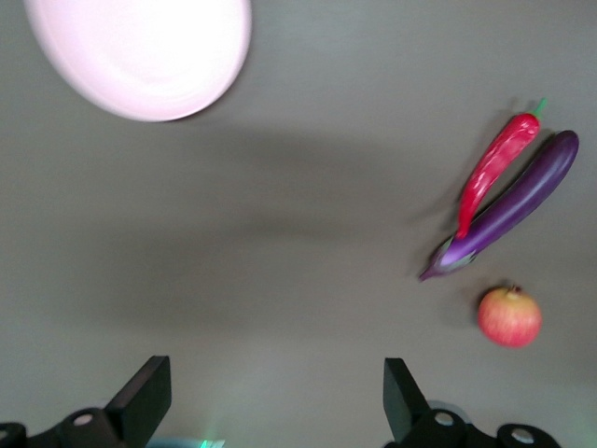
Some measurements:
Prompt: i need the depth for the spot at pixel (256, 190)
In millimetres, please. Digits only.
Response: 440

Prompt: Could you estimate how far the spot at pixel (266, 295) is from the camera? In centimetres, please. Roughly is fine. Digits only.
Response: 50

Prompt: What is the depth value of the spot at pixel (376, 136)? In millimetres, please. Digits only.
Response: 422

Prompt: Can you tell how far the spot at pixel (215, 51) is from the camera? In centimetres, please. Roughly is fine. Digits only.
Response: 37

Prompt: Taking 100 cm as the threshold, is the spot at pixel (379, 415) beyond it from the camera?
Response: nope

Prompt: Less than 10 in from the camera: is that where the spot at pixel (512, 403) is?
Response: nope

